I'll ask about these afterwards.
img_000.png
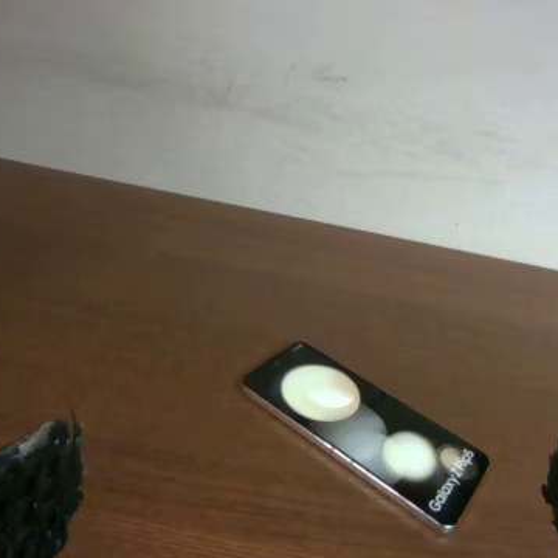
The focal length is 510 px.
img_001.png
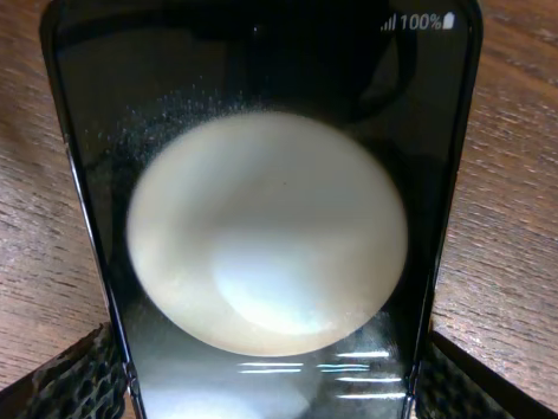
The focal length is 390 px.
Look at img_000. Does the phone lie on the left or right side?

right

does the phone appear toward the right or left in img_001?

left

